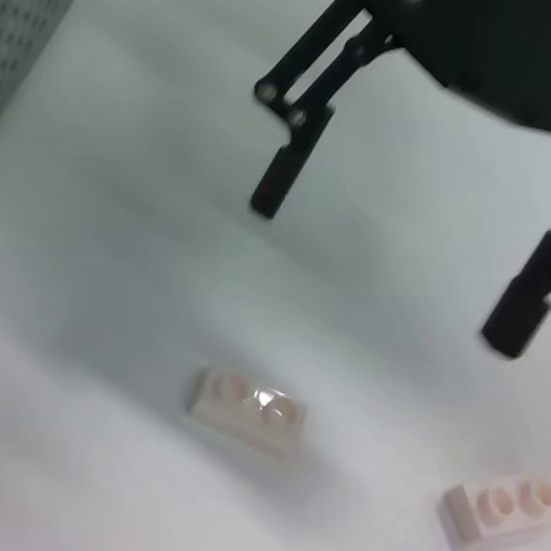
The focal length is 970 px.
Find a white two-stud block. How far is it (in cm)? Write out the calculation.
Location: (249, 411)
Endpoints: (238, 438), (263, 385)
Span in pixels = √((263 - 238)² + (438 - 385)²) = 59 px
True span ≈ 1.7 cm
Distance from the camera = focal length · true span / span in pixels = 970 · 1.7 / 59 = 27.9 cm
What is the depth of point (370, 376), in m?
0.308
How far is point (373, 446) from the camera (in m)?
0.294
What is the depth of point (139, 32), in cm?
36.3
